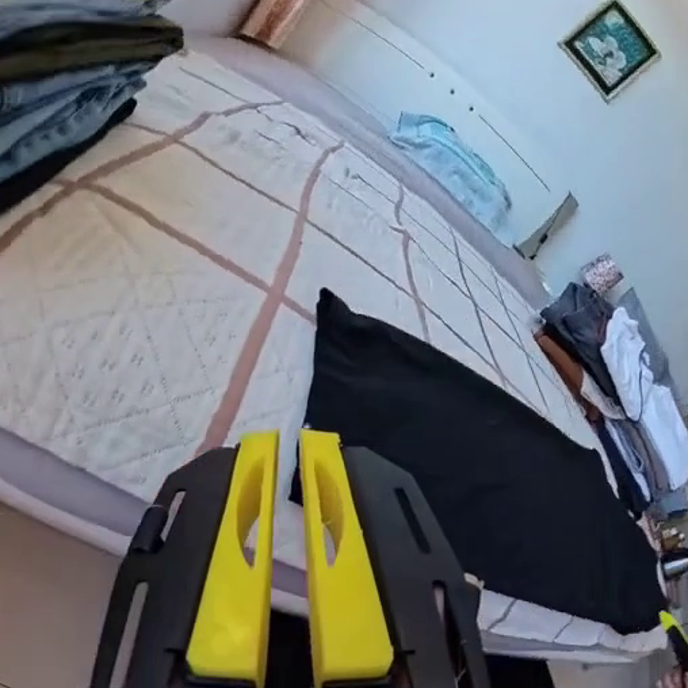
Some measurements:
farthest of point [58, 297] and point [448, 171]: Point [448, 171].
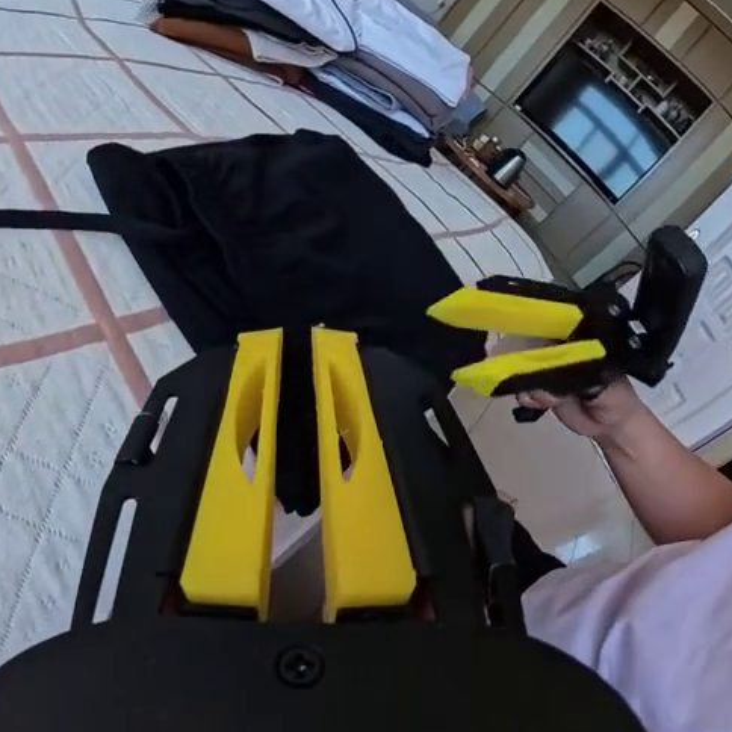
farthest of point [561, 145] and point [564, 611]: Point [561, 145].
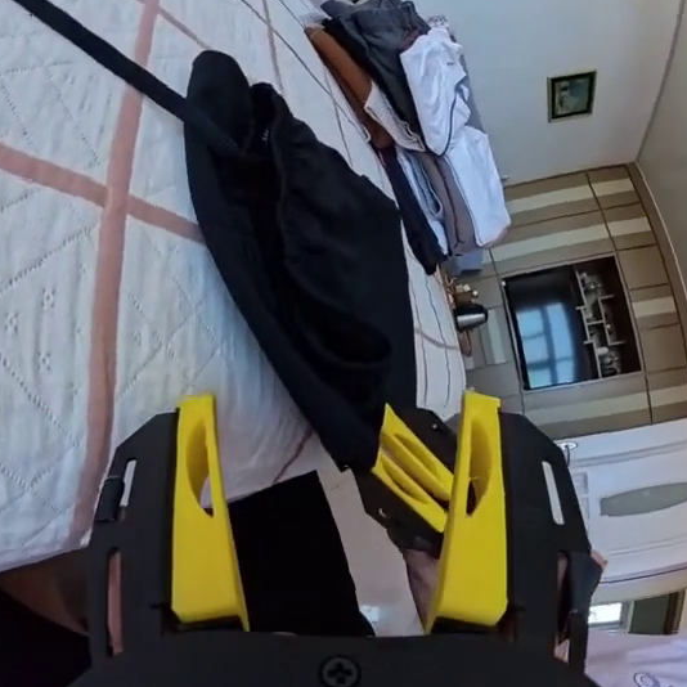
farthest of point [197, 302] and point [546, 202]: Point [546, 202].
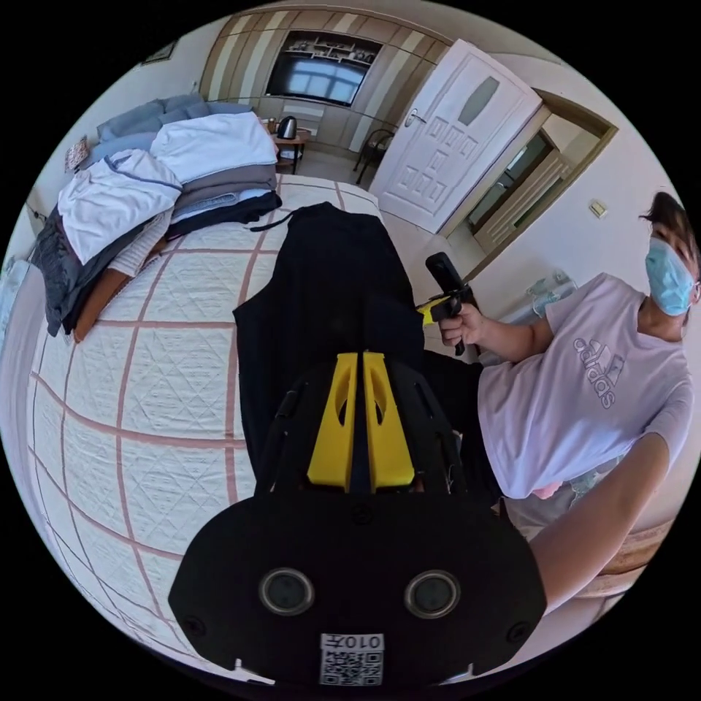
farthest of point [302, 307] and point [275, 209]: Point [275, 209].
